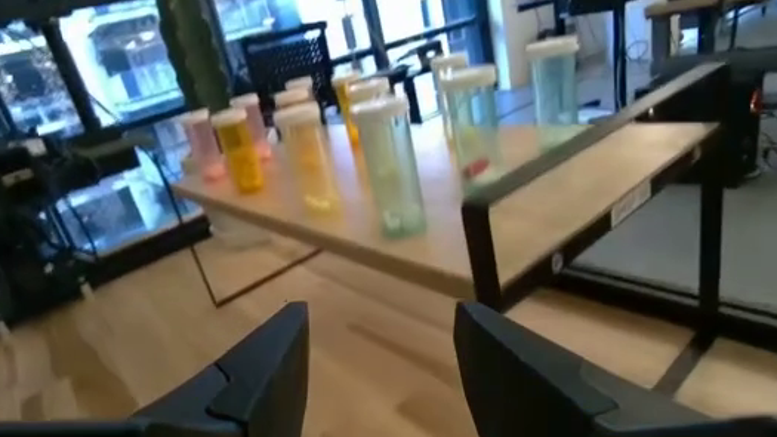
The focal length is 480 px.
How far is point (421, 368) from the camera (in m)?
0.36
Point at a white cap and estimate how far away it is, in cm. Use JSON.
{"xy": [552, 46], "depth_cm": 25.8}
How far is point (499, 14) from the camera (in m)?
4.88
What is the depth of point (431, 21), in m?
4.71
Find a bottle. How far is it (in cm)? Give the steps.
Pixel: (382, 120)
Edges: (377, 99), (410, 234)
Apparent size = sqrt((410 - 377)**2 + (234 - 99)**2) = 139 px
Real size ~ 6.4 cm
Distance from the camera = focal length * real size / apparent size = 480 * 6.4 / 139 = 22.1 cm
